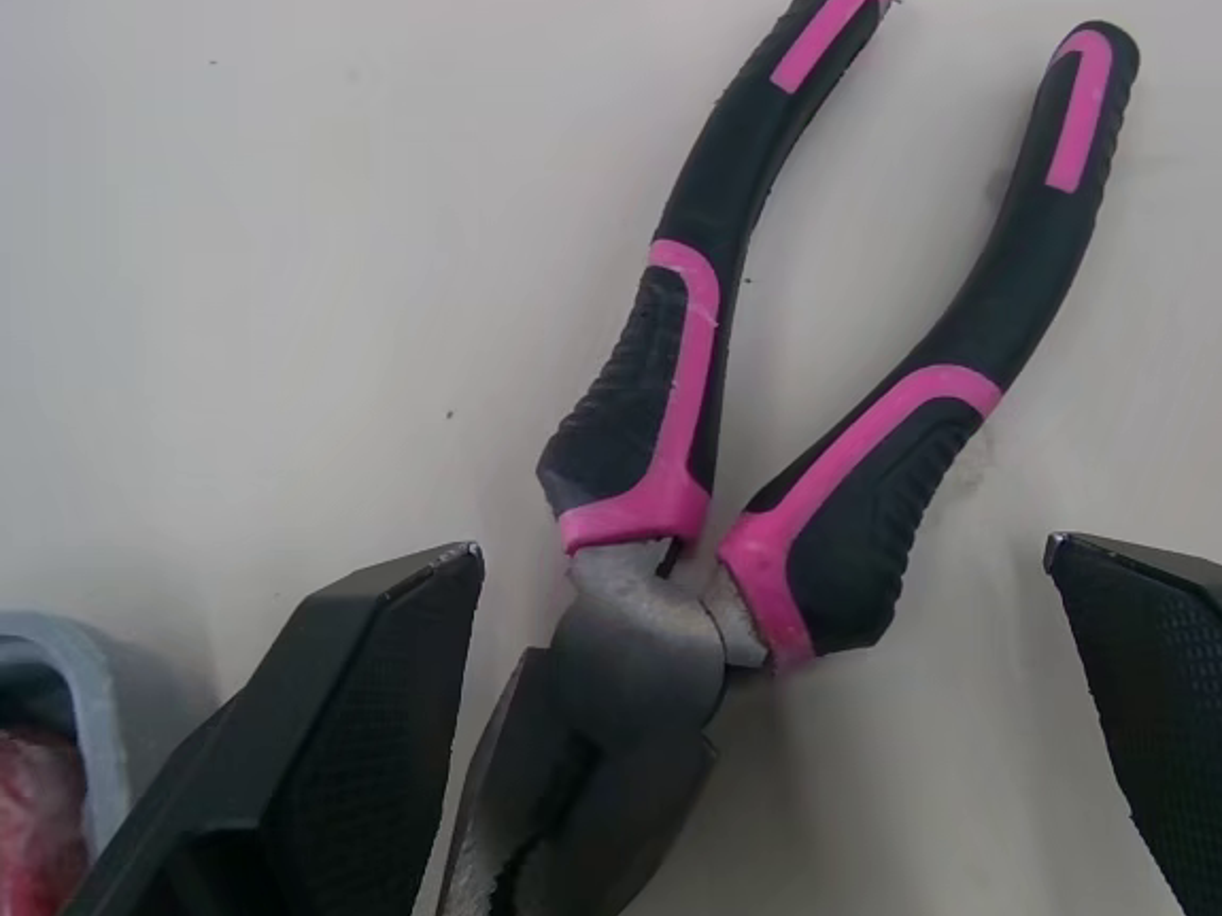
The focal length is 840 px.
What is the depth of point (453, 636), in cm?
9.0
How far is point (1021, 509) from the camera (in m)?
0.12
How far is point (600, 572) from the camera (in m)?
0.10
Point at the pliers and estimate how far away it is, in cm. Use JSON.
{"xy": [591, 761], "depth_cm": 9.3}
